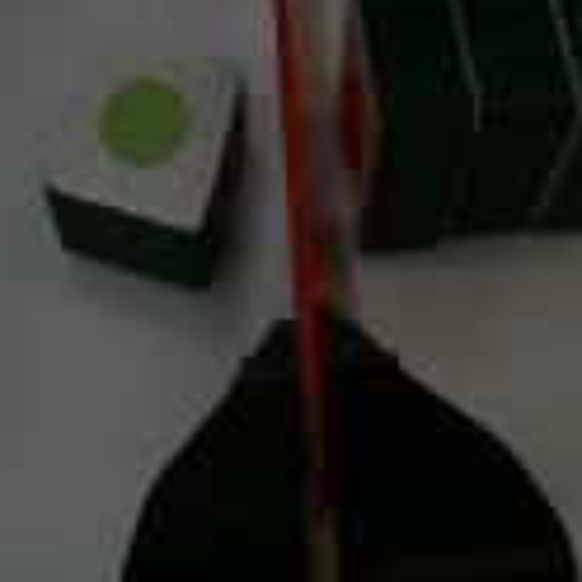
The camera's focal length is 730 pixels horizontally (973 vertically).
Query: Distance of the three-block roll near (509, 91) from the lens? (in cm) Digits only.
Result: 14.8
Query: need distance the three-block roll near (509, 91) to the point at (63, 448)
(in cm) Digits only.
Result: 11.0
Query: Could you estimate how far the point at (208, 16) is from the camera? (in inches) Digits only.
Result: 8.0
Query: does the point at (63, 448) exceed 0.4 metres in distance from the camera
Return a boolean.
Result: false
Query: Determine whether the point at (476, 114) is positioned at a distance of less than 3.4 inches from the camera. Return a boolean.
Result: false
